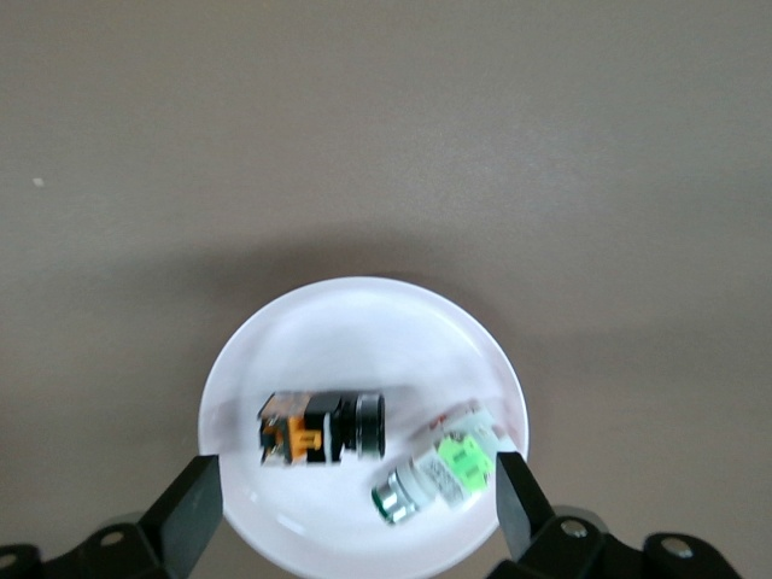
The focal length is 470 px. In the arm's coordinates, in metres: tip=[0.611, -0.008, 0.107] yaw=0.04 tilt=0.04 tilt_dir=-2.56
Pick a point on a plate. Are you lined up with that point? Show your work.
Plate: pixel (390, 337)
Spot straight below the gripper: (374, 368)
Offset right in the picture: about 0.009 m
Offset up in the picture: about 0.019 m
Picture right, in the arm's axes = (cos(yaw), sin(yaw)) = (cos(0.04), sin(0.04)) = (0.999, 0.040)
Picture up, in the arm's axes = (-sin(yaw), cos(yaw)) = (-0.040, 0.999)
Move = offset right * picture right + offset up * picture up = 0.009 * (0.999, 0.040) + 0.019 * (-0.040, 0.999) = (0.008, 0.019) m
New position = tip + move = (0.611, -0.008) + (0.008, 0.019) = (0.619, 0.011) m
Length of the move = sqrt(0.008^2 + 0.019^2) = 0.021 m
Lined up (within 0.02 m)? 0.021 >= 0.02, so no
